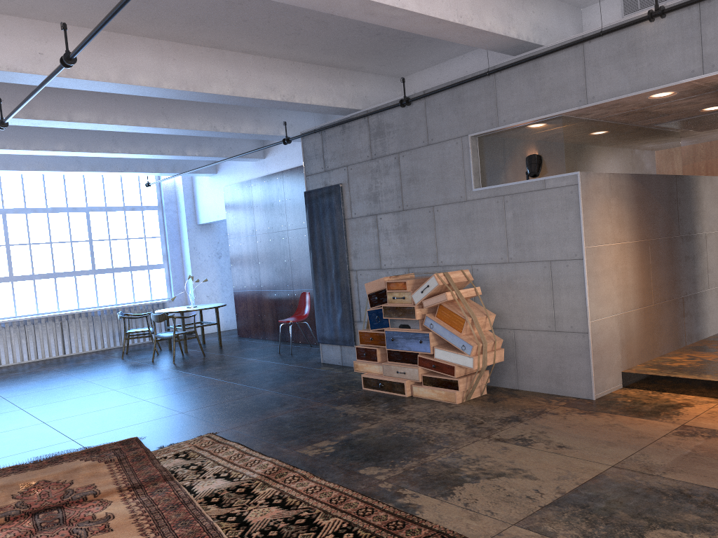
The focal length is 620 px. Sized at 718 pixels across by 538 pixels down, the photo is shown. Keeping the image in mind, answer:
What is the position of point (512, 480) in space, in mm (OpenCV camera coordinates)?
(835, 1301, 4084)

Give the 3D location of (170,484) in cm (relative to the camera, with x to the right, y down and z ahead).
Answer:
(-154, 145, 445)

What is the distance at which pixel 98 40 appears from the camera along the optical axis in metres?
6.09

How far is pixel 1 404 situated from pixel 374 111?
6.12 m

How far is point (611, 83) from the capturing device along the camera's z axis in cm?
541

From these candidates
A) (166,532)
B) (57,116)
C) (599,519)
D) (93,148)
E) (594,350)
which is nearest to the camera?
(599,519)

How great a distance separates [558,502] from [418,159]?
14.9 ft

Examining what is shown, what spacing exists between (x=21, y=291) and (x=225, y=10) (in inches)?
350

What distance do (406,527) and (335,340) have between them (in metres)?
5.35

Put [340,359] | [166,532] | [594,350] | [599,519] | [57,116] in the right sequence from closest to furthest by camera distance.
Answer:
[599,519] < [166,532] < [594,350] < [57,116] < [340,359]

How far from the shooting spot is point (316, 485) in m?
4.23

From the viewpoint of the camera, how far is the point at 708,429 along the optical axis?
4.74 metres

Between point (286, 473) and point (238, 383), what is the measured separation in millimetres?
3815

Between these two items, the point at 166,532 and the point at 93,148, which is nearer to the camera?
the point at 166,532

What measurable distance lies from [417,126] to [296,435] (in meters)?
3.77

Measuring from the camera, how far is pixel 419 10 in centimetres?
503

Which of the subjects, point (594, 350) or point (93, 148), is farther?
point (93, 148)

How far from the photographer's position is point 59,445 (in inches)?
231

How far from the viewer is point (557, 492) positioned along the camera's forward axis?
3838 mm

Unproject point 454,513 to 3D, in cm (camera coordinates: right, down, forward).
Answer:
(41, 136, 366)

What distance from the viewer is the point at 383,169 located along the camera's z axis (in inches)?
303

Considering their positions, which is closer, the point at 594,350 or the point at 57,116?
the point at 594,350

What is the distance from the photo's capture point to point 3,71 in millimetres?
5571
